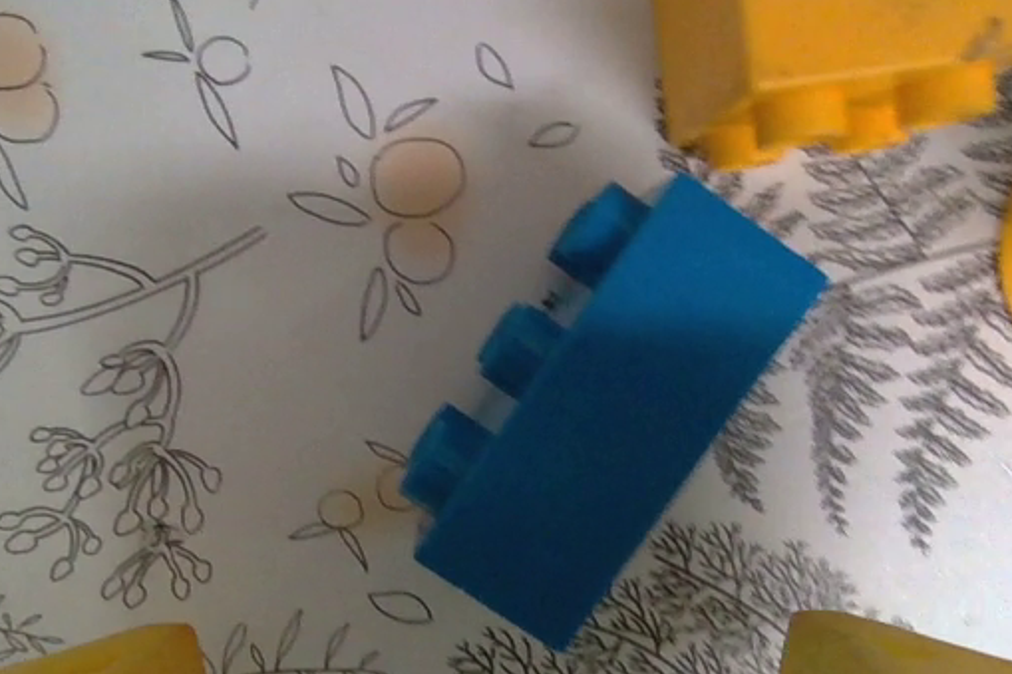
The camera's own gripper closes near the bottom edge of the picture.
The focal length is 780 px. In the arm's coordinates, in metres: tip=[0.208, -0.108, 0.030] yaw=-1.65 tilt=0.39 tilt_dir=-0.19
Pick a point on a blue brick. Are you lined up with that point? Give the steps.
Blue brick: at (543, 505)
Going straight down, the gripper lands at: (485, 600)
Error right in the image ≈ 0.004 m
Error up in the image ≈ 0.021 m
Image right, in the arm's axes = (cos(yaw), sin(yaw)) = (cos(-1.65), sin(-1.65)) = (-0.079, -0.997)
Image up, in the arm's axes = (-sin(yaw), cos(yaw)) = (0.997, -0.079)
Move = error right × image right + error up × image up = 0.004 × (-0.079, -0.997) + 0.021 × (0.997, -0.079) = (0.021, -0.006) m
Goal = tip + move = (0.208, -0.108) + (0.021, -0.006) = (0.229, -0.114) m
Length of the move = √(0.021² + (-0.006)²) = 0.022 m
Lined up (within 0.02 m)? 0.022 ≥ 0.02, so no
